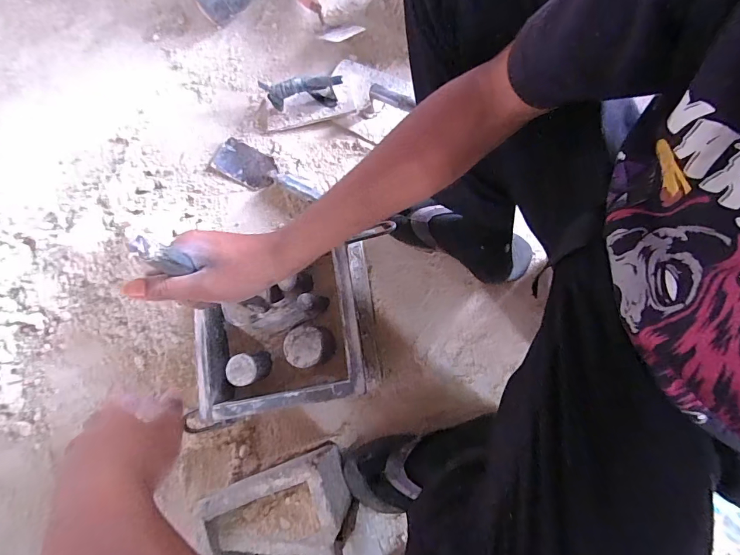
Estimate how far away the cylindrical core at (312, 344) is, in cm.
59.3
